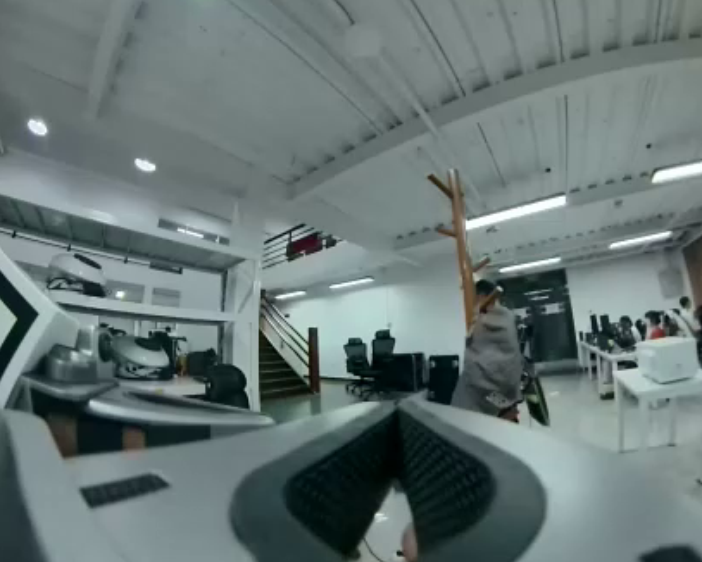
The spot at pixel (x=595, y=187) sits 2.21 meters from the camera.
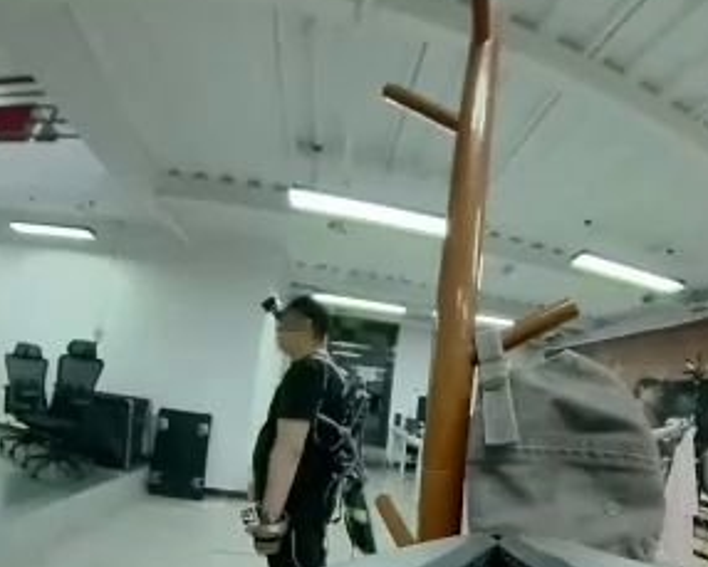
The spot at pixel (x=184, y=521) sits 2.90 meters from the camera.
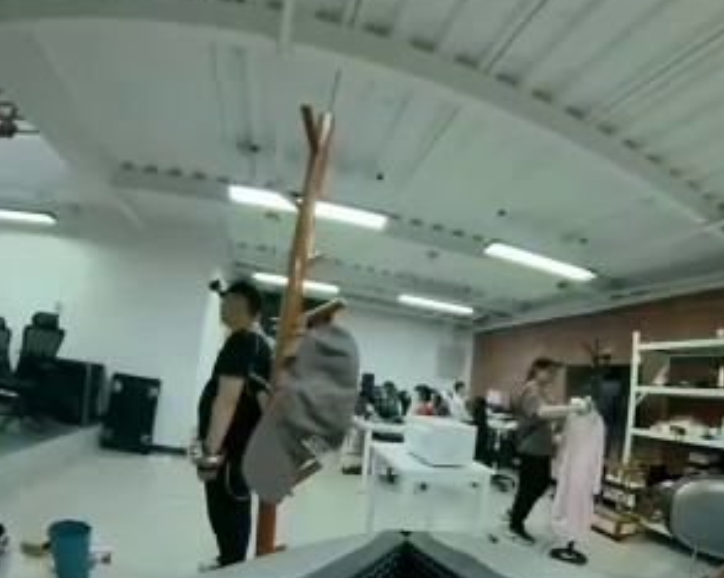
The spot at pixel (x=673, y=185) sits 2.04 meters from the camera.
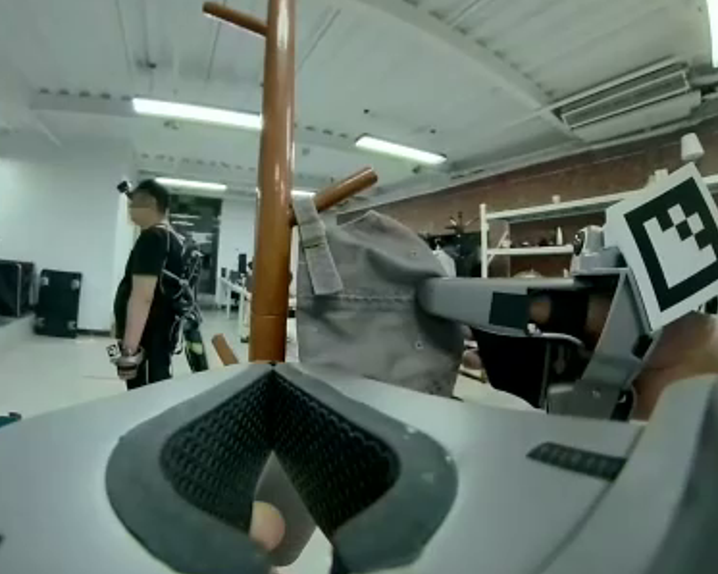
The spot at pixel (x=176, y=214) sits 4.08 meters from the camera.
